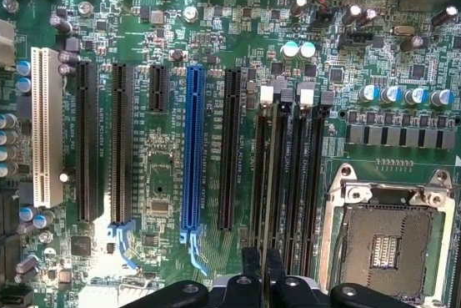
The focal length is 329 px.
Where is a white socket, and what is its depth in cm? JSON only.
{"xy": [45, 129], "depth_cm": 17.2}
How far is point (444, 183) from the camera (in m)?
0.189
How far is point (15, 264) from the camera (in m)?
0.193
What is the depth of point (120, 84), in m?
0.176
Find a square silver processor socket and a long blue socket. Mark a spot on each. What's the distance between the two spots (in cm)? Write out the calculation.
Square silver processor socket: pixel (387, 242), depth: about 19.3 cm
Long blue socket: pixel (193, 146), depth: about 18.1 cm
Gap across the image: about 12.6 cm
Depth gap = 19.3 - 18.1 = 1.2 cm
Total distance = sqrt(gap across the image^2 + depth gap^2) = sqrt(12.6^2 + 1.2^2) = 12.7 cm
